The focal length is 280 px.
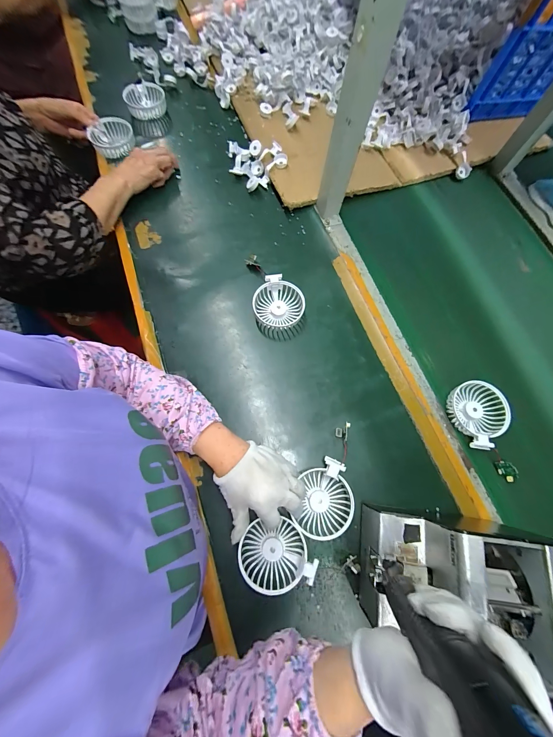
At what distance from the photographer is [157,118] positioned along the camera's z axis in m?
0.638

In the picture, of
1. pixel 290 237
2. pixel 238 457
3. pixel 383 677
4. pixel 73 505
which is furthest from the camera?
pixel 290 237

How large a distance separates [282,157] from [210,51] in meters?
0.365

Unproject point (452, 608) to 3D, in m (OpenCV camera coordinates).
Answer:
(0.116, 0.159, 0.189)

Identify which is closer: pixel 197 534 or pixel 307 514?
pixel 197 534

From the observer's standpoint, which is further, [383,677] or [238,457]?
[238,457]

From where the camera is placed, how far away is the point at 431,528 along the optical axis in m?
0.345

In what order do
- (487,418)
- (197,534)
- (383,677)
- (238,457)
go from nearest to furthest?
(383,677), (197,534), (238,457), (487,418)

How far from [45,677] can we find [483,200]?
919mm

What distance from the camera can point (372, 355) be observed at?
0.501 metres

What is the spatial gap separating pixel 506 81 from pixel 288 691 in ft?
3.524

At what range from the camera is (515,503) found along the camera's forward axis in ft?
1.403

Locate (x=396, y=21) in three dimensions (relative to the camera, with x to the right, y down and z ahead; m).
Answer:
(0.134, -0.388, 0.317)

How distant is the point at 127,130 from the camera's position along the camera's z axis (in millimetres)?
595

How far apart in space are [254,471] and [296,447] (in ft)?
0.333

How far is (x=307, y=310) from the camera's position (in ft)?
1.722

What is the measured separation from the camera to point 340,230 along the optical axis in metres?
0.584

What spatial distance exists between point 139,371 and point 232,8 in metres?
0.852

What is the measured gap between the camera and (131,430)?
11.25 inches

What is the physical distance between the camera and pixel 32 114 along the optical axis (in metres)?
0.552

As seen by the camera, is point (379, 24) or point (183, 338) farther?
point (183, 338)

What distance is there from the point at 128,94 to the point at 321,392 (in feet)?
2.491

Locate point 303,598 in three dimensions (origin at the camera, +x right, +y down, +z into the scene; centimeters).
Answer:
(3.7, 31.3, 38.9)
